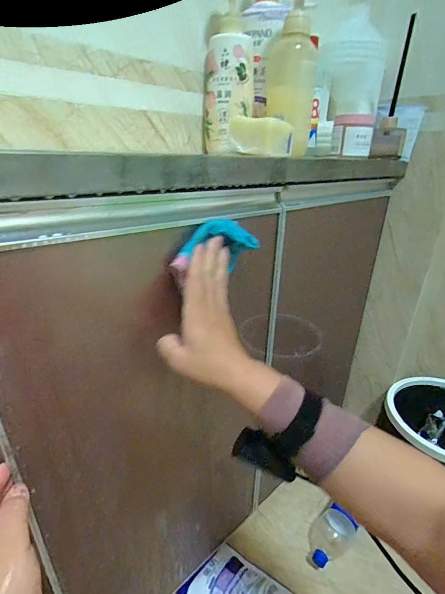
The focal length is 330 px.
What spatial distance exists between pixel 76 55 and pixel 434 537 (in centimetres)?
62.0

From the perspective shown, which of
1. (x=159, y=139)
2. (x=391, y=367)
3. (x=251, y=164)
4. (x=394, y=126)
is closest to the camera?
(x=251, y=164)

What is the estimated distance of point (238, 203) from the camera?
18.21 inches

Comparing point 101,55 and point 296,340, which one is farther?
point 296,340

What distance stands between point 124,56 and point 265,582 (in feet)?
3.06

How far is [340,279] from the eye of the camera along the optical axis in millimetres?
858

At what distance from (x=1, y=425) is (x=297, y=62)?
540 mm

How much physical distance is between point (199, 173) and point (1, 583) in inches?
14.59

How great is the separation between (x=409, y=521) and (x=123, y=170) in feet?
1.29

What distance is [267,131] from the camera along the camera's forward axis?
42.2cm

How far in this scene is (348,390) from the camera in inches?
35.47

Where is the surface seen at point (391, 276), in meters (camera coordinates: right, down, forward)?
(0.412, -0.049, 0.776)

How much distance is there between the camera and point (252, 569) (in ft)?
2.17

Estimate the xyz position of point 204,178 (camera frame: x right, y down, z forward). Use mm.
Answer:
(-18, -125, 349)

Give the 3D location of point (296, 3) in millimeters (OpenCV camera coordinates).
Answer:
(100, -387, 440)

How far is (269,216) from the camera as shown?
0.47 m

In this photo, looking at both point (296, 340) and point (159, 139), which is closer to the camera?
point (159, 139)

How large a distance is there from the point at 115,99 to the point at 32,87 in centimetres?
9.9

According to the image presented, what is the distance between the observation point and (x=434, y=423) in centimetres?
80.7

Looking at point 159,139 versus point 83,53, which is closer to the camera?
point 83,53

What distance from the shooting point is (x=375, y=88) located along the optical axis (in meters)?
0.62

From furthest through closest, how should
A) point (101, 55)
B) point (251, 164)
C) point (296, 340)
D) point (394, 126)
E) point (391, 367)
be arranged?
point (296, 340) > point (391, 367) > point (394, 126) > point (101, 55) > point (251, 164)

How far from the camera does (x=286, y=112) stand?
1.560 feet
